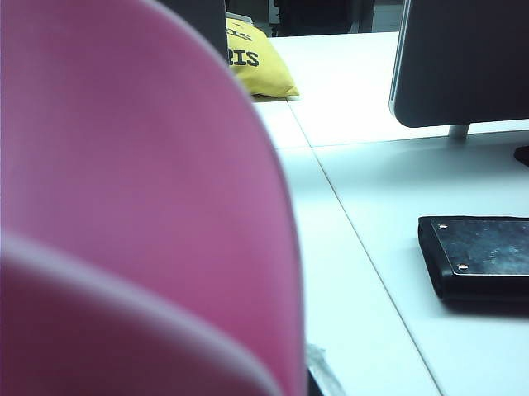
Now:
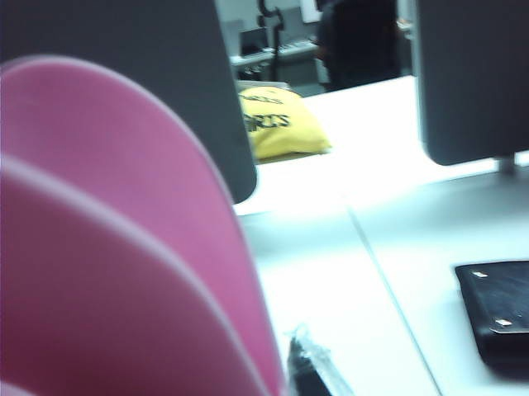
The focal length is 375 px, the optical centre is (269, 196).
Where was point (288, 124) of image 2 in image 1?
[256, 63]
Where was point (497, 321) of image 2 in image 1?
[456, 265]
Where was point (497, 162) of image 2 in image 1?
[451, 128]
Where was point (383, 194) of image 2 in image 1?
[348, 147]
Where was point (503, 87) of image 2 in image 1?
[472, 61]
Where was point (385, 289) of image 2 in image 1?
[354, 234]
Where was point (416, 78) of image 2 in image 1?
[398, 38]
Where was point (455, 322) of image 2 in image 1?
[415, 264]
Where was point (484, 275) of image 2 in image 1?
[444, 226]
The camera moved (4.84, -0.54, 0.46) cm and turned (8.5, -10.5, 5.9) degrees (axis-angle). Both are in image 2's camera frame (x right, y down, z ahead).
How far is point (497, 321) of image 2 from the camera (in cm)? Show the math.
Same point in image 1: (456, 265)
Lens distortion: small
With the camera's turn undone = (456, 265) rotated by (-8.5, 10.5, -5.9) degrees = (572, 310)
Parallax in x = 572 - 497 = 75 px
Pixels from centre = 572 - 269 = 303 px
Depth = (focal length × move right - pixels from centre × move ahead) / parallax = (375 × 4.84 - 303 × 0.46) / 75 = (1815 - 139.38) / 75 = 1675.62 / 75 = 22.3 cm
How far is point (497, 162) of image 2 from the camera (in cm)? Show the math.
Same point in image 1: (451, 128)
Lens distortion: small
With the camera's turn undone = (451, 128) rotated by (-8.5, 10.5, -5.9) degrees = (534, 156)
Parallax in x = 534 - 497 = 37 px
Pixels from centre = 534 - 269 = 265 px
Depth = (focal length × move right - pixels from centre × move ahead) / parallax = (375 × 4.84 - 265 × 0.46) / 37 = (1815 - 121.9) / 37 = 1693.1 / 37 = 45.8 cm
